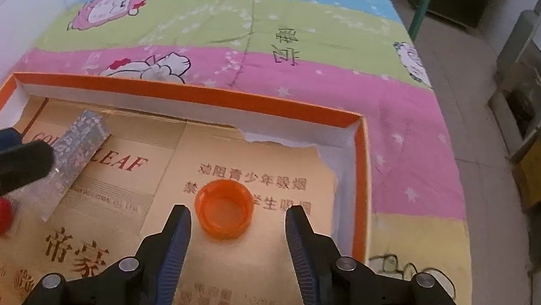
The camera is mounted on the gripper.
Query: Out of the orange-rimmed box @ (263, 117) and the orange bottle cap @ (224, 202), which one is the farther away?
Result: orange-rimmed box
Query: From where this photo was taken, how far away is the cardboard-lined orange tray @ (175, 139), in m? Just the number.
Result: 0.174
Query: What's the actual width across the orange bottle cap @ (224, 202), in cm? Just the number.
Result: 2.9
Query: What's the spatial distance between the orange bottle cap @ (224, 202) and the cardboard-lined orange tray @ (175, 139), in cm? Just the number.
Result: 5.7
